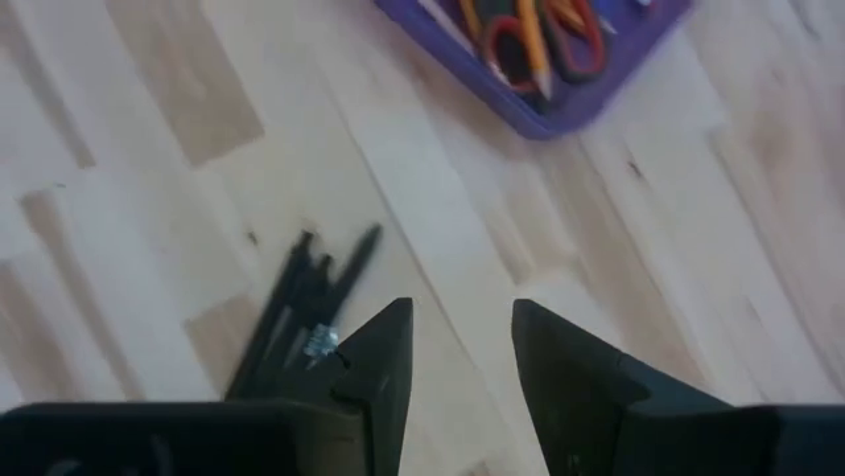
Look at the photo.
Question: Measure the gap from the fingertips to the bunched black pens near (x=303, y=303).
Options: 15.3 centimeters | 10.3 centimeters
Answer: 15.3 centimeters

